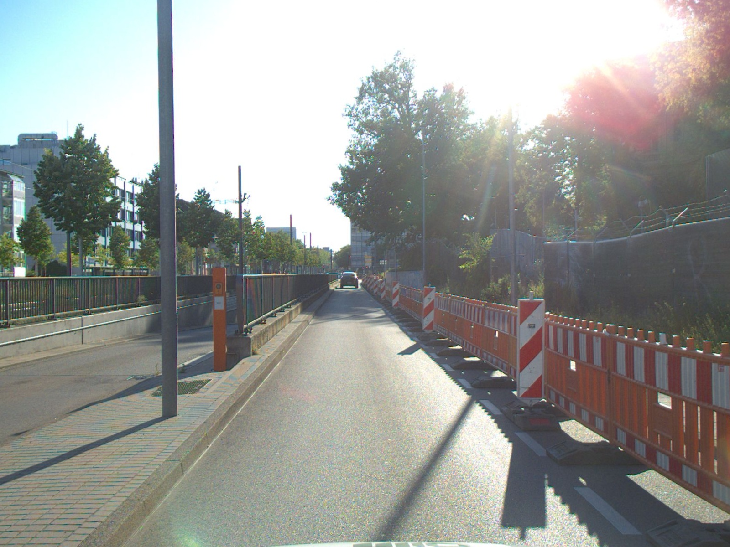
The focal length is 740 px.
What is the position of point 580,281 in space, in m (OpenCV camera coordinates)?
(6.14, 0.23, 20.96)

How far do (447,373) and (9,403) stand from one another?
638cm

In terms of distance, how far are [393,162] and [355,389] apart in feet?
187

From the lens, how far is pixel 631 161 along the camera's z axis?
58.3 m

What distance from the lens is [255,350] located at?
42.2 ft

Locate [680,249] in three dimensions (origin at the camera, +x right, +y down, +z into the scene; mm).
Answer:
(6227, -448, 14453)

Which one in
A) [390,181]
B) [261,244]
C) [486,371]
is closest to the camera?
[486,371]

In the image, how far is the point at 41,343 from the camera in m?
16.7

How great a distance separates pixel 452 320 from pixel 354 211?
183 ft

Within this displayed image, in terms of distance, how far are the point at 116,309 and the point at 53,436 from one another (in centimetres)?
1707

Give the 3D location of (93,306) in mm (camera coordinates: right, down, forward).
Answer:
(-7665, 874, 20916)

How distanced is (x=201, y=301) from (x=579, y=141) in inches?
1154

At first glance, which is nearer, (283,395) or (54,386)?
(283,395)

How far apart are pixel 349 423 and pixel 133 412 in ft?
7.44

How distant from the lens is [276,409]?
8610 mm

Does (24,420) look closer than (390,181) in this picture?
Yes

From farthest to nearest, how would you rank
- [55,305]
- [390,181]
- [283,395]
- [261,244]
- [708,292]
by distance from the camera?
[390,181], [261,244], [55,305], [708,292], [283,395]

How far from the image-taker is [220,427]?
22.9ft

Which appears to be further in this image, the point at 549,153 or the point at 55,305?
the point at 549,153

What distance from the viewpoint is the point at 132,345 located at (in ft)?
64.5

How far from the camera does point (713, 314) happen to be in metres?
12.3

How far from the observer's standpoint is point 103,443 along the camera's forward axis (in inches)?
247

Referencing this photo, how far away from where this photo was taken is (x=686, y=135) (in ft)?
109
